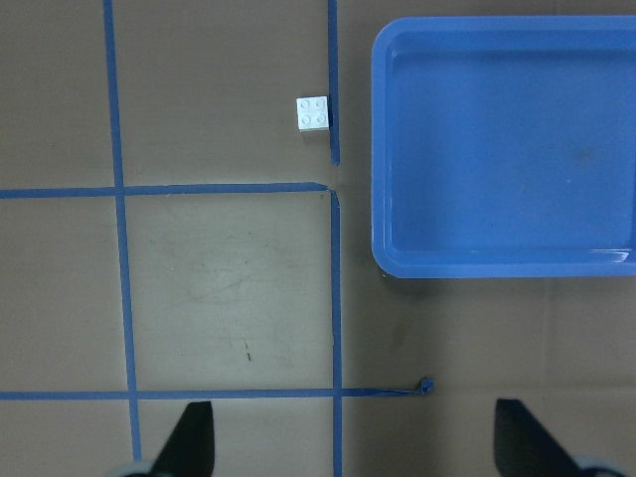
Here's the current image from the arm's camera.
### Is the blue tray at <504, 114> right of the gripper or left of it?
Right

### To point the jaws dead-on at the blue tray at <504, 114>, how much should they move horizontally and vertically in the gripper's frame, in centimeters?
Right: 18.7 centimeters, up: 15.7 centimeters

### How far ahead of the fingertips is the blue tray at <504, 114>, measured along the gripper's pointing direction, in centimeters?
35.5 centimeters

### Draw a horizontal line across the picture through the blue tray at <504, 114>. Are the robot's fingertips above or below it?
Below

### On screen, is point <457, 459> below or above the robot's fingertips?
Below

